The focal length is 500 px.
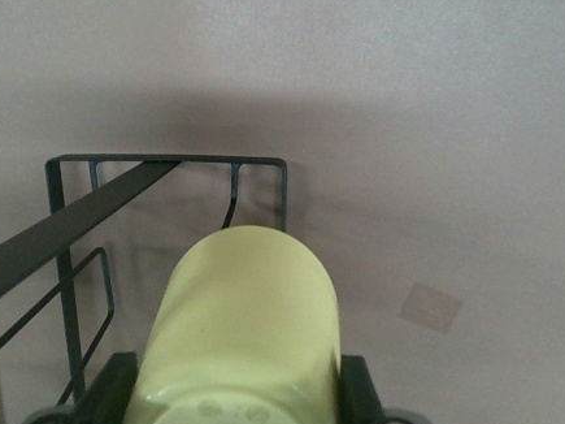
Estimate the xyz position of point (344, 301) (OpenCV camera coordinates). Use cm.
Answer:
(3.5, 5.1, 29.0)

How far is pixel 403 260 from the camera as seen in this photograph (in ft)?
0.92

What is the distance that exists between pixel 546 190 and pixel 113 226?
236mm

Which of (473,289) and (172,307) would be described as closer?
(172,307)

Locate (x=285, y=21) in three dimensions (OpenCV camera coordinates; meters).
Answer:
(0.001, -0.095, 0.249)

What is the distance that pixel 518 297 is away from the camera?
0.921ft

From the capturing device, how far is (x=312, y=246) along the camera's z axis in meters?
0.28

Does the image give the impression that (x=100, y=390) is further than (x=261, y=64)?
No

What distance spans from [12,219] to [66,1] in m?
0.13

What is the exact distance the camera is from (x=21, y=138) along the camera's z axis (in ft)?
0.91

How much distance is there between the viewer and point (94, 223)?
16.6cm

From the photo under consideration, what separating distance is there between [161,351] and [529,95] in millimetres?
215

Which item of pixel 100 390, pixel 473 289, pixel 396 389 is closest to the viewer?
pixel 100 390

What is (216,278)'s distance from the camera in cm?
17.0

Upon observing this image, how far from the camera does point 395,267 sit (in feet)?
0.92

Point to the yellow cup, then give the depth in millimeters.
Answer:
(233, 363), 126 millimeters

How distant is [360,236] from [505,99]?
102 millimetres

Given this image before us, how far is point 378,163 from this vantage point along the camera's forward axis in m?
0.27
